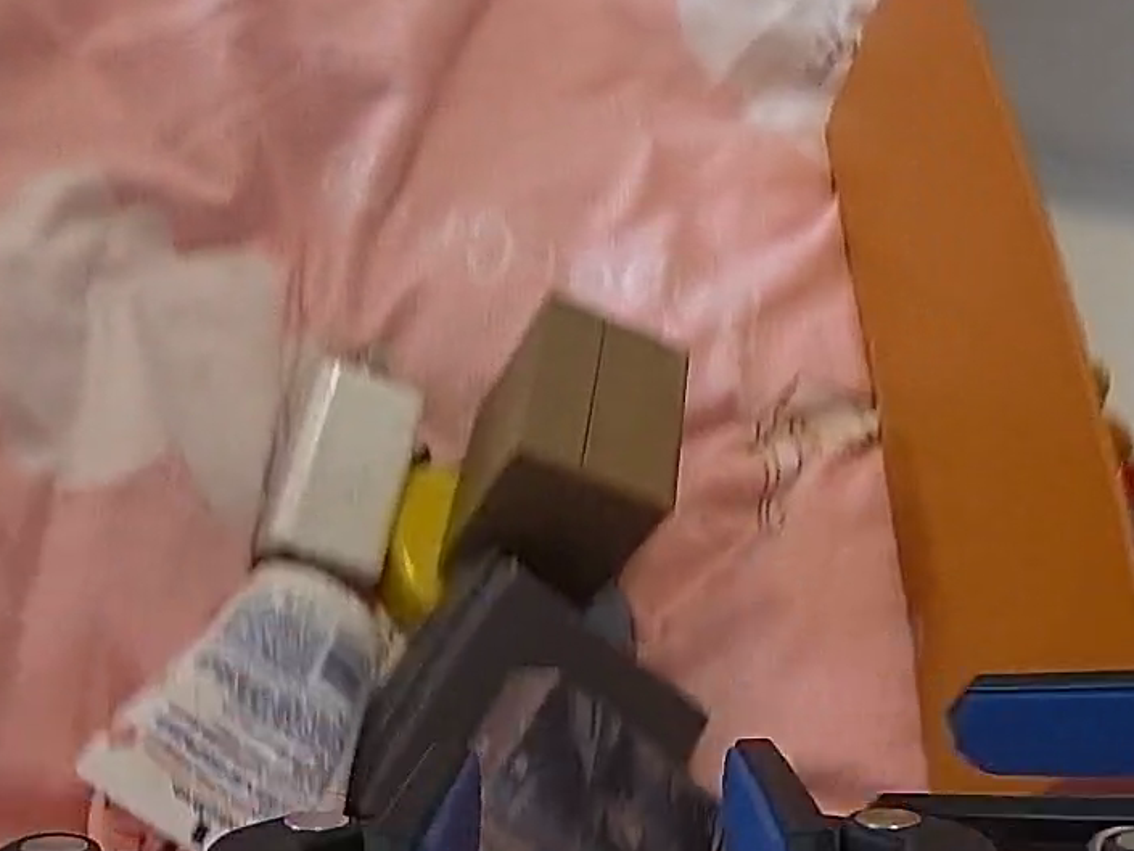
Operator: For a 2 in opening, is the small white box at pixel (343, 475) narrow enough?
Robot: yes
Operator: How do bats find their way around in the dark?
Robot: Many bats use echolocation, making high-pitched calls and listening for the echoes.
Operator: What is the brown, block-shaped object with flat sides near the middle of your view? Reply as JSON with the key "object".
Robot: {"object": "box"}
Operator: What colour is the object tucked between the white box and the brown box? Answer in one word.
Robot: Yellow
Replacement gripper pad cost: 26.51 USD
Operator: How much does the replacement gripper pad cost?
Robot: 26.51 USD
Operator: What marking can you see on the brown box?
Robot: A thin dark straight line runs across the brown box.
